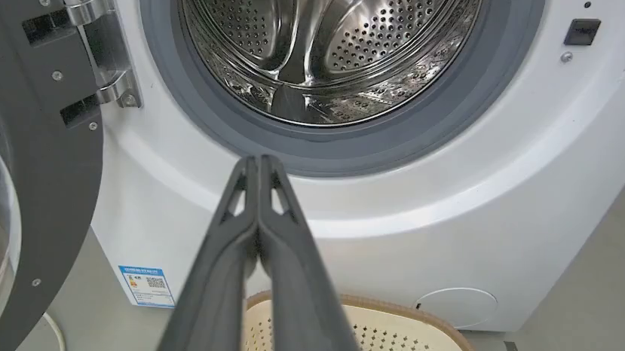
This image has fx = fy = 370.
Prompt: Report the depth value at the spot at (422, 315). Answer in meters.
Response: The depth is 0.475 m.

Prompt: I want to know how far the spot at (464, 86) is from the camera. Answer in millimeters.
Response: Roughly 363 mm.

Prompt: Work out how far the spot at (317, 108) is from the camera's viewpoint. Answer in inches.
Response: It's roughly 18.6 in from the lens.

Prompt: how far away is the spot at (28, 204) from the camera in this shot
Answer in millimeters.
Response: The depth is 280 mm.

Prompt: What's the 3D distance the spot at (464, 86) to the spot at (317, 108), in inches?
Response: About 6.9 in, straight-line.

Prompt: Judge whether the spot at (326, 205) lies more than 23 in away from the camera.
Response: No.

